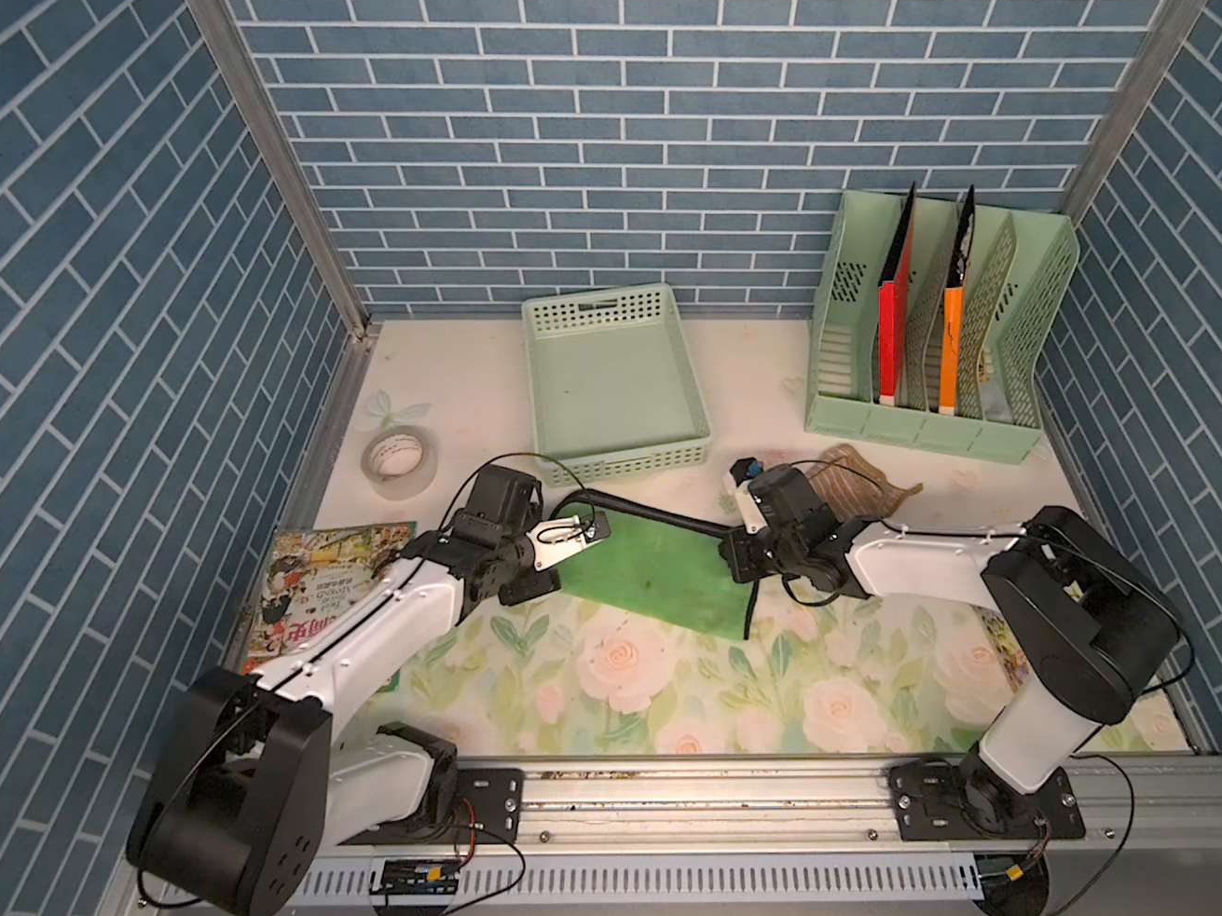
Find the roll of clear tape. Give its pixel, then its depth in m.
(401, 463), 1.030 m
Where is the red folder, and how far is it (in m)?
(891, 298), 0.880 m
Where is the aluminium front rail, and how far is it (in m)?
(810, 842), 0.735 m
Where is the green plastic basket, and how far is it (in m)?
(613, 392), 1.127 m
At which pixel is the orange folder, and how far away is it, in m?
(955, 290), 0.849 m
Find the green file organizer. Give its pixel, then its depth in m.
(945, 312), 0.864 m
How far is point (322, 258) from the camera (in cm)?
114.2
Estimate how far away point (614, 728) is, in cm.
80.5
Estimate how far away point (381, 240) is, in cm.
114.2
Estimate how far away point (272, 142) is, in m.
0.973
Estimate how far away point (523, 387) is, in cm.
113.9
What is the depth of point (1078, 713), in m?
0.490
